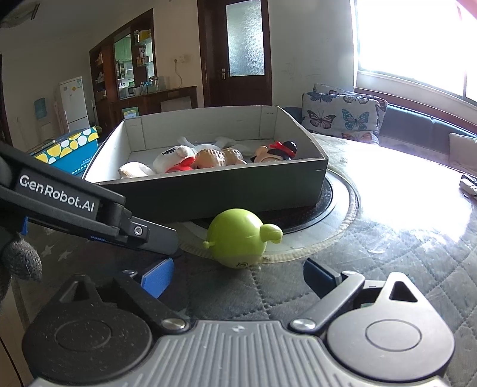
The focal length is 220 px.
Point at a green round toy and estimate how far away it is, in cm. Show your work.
Location: (237, 235)
Edge pixels: (210, 224), (263, 252)
Size in pixels = sqrt((263 - 210)^2 + (252 - 224)^2) = 60 px
Actual size: about 4.6 cm
Depth = focal length * actual size / size in pixels = 220 * 4.6 / 60 = 16.9 cm
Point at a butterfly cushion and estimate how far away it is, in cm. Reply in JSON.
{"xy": [350, 117], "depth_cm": 133.2}
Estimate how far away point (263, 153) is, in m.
0.248
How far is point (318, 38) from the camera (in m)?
1.417
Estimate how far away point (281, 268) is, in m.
0.186
